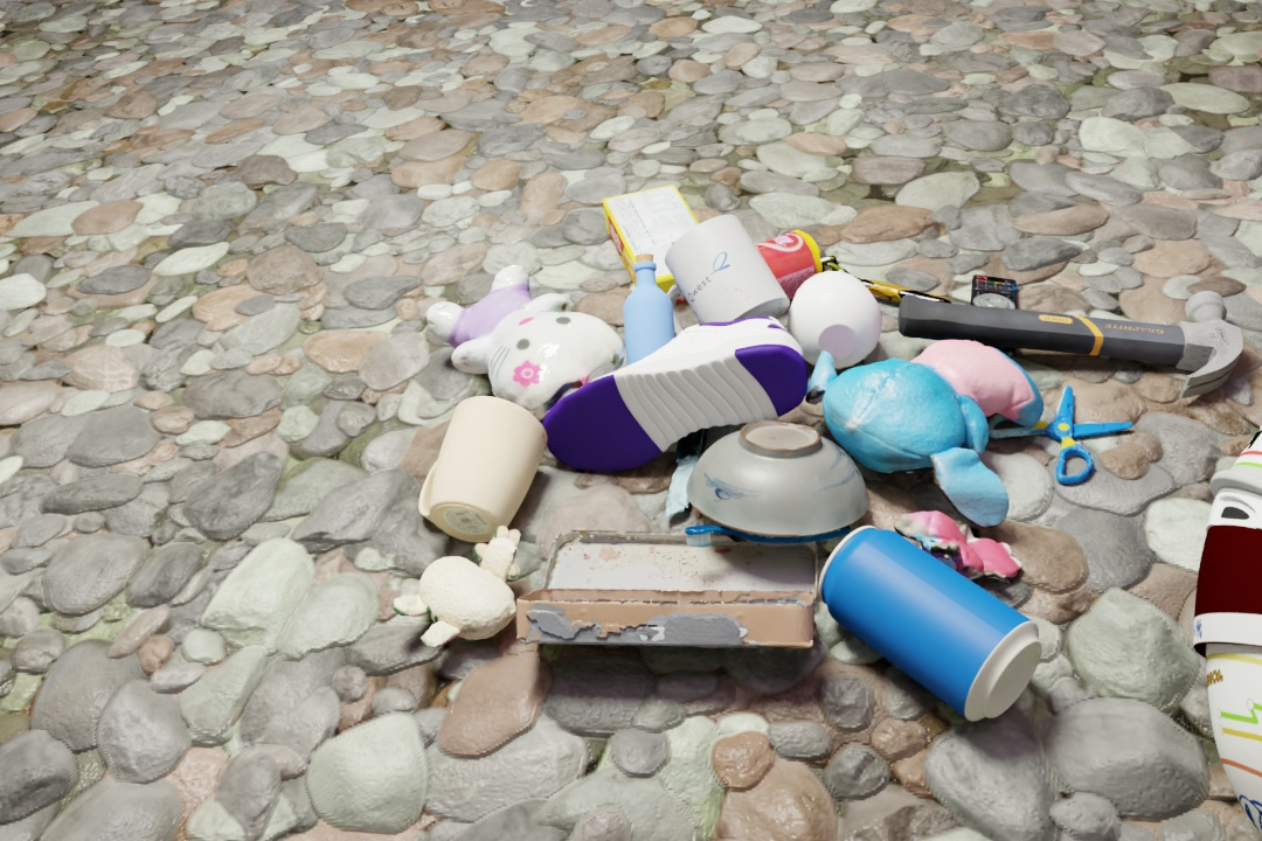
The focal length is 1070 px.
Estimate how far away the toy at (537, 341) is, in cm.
104.3
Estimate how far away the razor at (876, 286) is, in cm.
111.8
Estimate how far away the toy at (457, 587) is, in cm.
82.7
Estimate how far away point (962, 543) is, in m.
0.792
